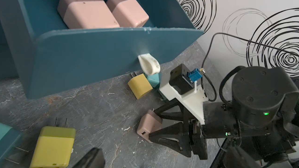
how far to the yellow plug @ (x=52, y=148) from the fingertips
~18.4cm

